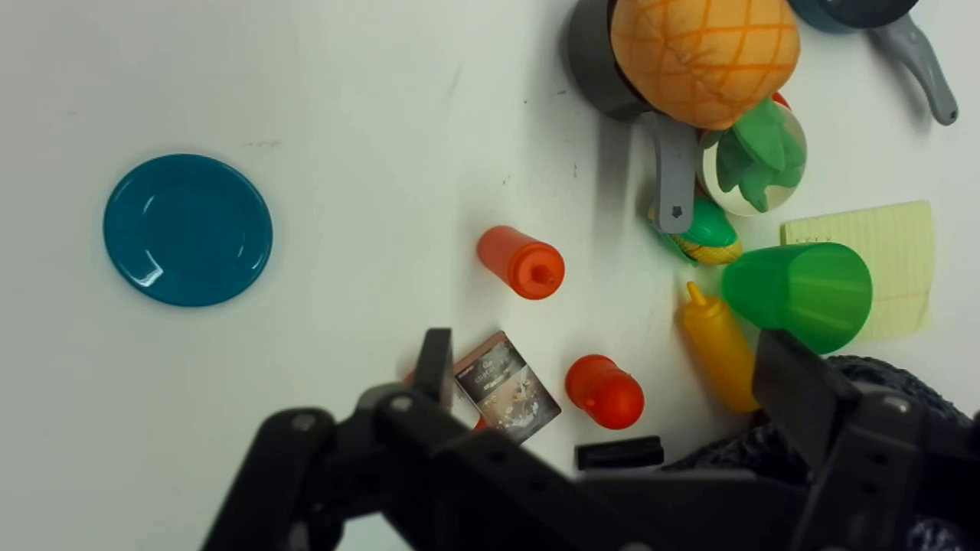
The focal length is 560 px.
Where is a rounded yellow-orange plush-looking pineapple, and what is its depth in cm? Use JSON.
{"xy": [704, 58], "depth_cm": 28.1}
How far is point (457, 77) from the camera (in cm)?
38.8
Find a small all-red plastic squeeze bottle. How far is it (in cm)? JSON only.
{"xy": [521, 263], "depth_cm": 31.7}
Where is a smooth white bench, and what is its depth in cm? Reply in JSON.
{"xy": [368, 99], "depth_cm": 37.8}
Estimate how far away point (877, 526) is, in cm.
7.5
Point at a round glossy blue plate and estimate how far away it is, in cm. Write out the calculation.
Pixel: (187, 229)
Edges: (187, 154), (187, 306)
Size in the image = 306 - 154 = 152 px
Actual size: about 9.8 cm
Depth = focal length * actual size / size in the image = 560 * 9.8 / 152 = 36.1 cm
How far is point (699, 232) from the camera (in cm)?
40.5
